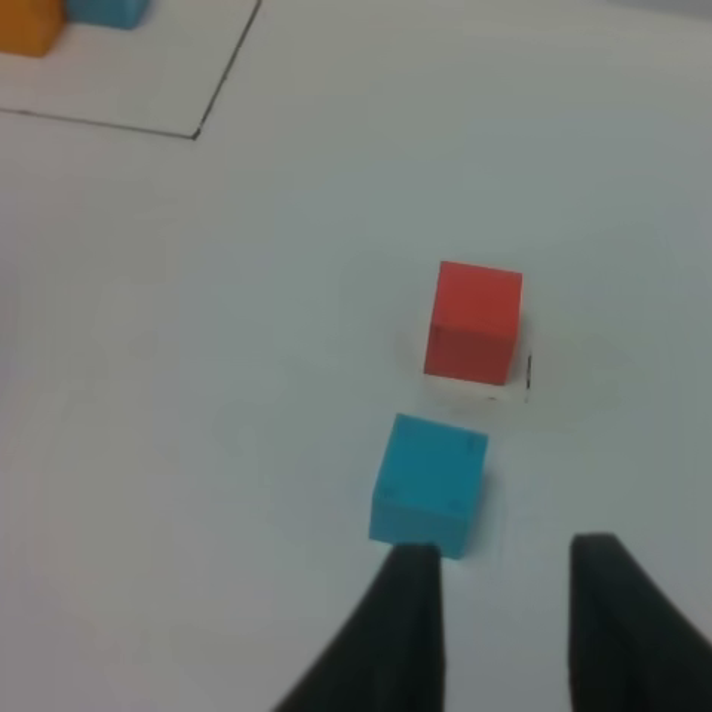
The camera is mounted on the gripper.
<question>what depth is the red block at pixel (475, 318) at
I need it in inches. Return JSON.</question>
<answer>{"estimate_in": 16.1}</answer>
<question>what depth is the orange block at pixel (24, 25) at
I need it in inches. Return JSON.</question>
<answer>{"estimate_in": 20.5}</answer>
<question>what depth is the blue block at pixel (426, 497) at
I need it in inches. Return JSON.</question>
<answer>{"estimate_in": 14.0}</answer>
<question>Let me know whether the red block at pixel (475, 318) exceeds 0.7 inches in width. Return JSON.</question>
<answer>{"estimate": true}</answer>
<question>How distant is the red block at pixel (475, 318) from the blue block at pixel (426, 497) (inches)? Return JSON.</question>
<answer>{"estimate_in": 3.6}</answer>
